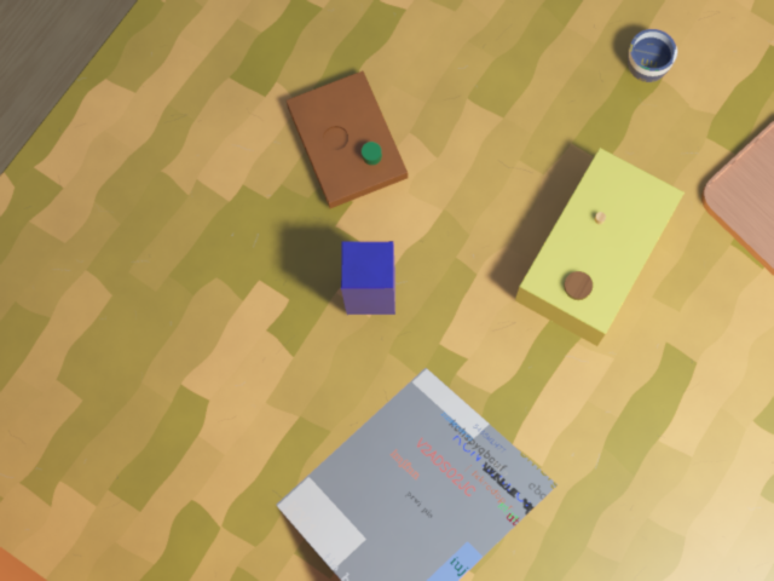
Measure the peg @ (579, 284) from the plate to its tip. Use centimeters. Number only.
0.6
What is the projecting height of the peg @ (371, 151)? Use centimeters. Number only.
1.1
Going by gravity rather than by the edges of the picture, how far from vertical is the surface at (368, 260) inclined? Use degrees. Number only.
90
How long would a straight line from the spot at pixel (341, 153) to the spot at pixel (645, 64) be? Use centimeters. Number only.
26.3
